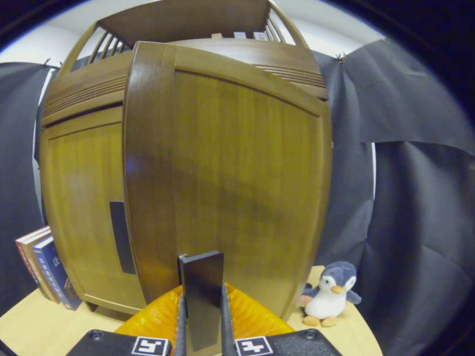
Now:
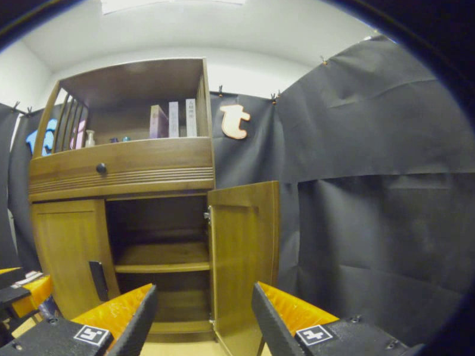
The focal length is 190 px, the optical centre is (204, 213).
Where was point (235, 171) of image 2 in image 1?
hidden
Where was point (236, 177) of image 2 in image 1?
hidden
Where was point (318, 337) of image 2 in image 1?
on the gripper
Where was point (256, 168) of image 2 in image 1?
[332, 120]
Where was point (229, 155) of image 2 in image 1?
hidden
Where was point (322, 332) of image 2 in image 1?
on the gripper
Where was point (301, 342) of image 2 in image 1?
on the gripper
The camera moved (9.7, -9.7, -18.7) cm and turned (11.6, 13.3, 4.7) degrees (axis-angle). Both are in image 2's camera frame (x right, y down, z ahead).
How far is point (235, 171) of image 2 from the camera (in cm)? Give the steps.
Match in image 1: hidden, so can't triangulate
Depth: about 103.5 cm
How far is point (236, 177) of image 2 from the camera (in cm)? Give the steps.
Match in image 1: hidden, so can't triangulate
Depth: about 103.7 cm
